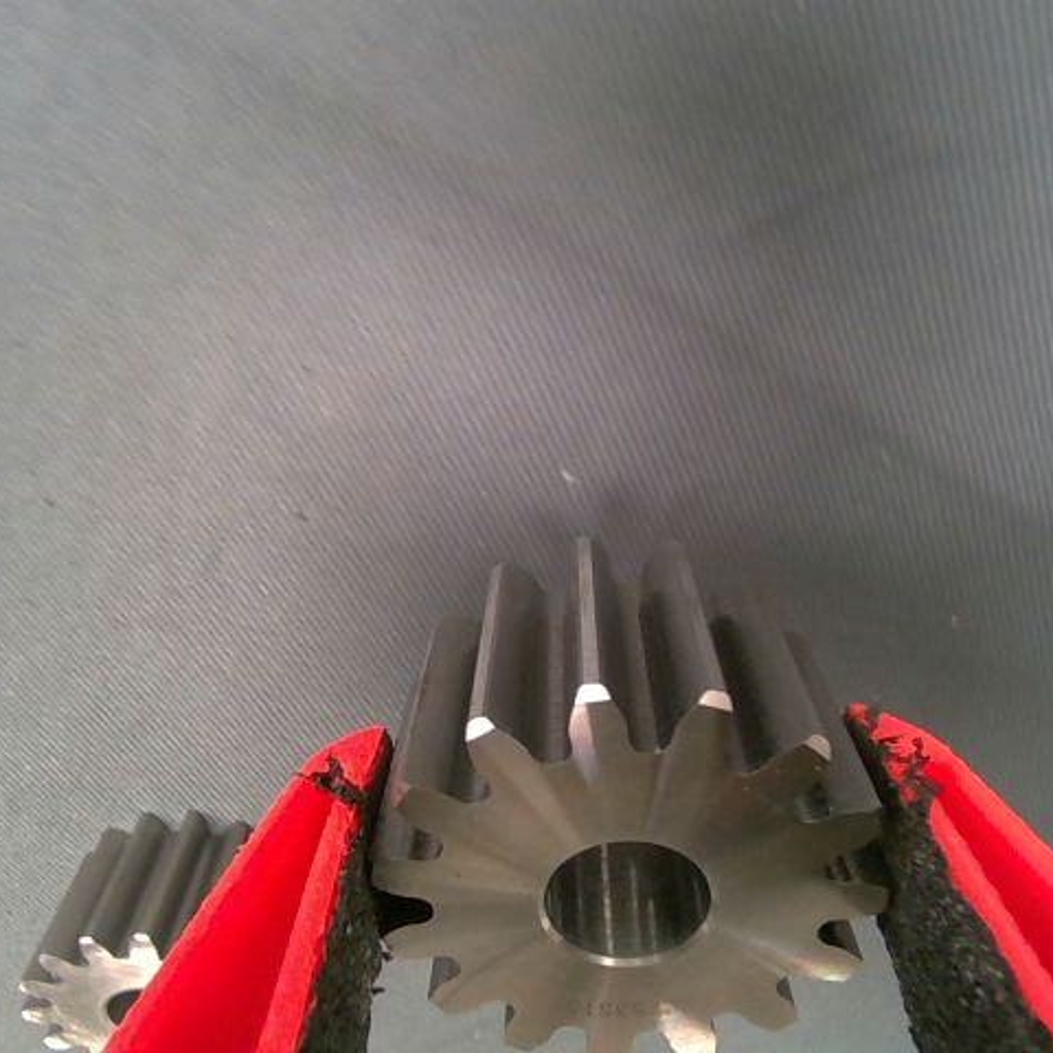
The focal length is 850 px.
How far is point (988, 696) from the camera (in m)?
0.136
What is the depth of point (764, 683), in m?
0.078
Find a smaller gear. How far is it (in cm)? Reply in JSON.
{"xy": [126, 964], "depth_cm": 13.2}
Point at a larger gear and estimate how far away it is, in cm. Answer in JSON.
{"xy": [630, 878], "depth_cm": 8.5}
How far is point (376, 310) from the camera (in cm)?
10.2
